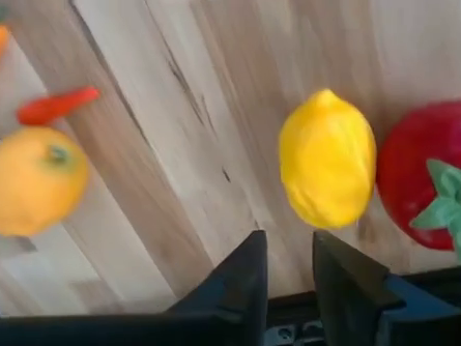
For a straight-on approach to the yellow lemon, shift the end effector 0.018 meters right and 0.015 meters up.
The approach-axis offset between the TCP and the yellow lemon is 0.049 meters.
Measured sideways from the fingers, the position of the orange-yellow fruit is 0.133 meters left.
